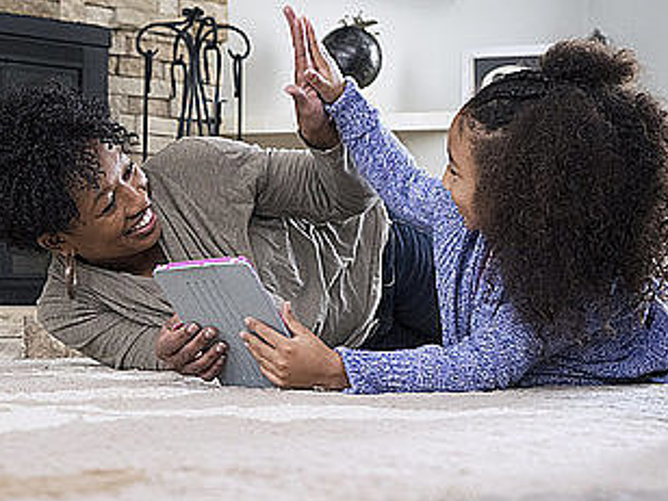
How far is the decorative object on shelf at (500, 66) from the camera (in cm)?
445.3
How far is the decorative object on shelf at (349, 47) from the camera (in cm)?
415.2
